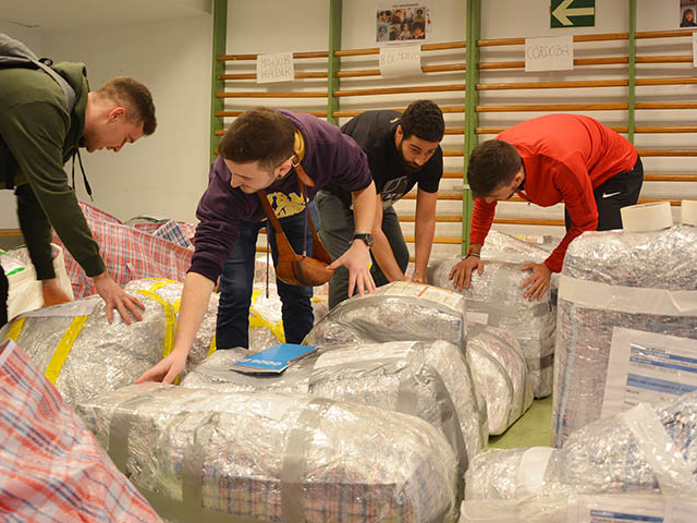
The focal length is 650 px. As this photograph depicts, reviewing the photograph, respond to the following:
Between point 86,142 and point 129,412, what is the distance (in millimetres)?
888

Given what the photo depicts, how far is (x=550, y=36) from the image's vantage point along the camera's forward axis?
12.1 feet

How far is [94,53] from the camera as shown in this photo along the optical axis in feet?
15.9

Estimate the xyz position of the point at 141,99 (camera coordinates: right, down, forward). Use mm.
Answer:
(-520, -405, 1626)

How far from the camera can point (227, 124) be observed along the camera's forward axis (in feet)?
14.9

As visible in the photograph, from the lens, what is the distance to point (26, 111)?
1.40 meters

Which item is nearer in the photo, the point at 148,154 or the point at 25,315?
the point at 25,315

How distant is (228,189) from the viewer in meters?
1.59

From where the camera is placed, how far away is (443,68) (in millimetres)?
3883

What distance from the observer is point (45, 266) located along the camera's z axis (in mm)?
1870

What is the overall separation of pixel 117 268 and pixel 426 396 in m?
1.71

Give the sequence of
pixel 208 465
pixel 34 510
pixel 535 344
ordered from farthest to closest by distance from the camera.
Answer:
pixel 535 344, pixel 208 465, pixel 34 510

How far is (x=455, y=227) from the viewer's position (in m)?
4.04

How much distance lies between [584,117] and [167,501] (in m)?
2.07

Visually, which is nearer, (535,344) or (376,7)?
(535,344)

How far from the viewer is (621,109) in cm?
360

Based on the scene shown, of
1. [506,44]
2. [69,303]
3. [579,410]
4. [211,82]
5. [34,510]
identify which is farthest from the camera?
[211,82]

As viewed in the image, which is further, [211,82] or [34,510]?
[211,82]

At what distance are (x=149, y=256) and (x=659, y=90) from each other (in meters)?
2.84

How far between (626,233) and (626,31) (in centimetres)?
288

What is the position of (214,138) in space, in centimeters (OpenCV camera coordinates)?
(-92, -84, 445)

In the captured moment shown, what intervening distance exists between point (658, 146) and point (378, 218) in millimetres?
2267

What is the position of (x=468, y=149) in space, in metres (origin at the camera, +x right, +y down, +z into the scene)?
(0.70, -0.65, 3.82)
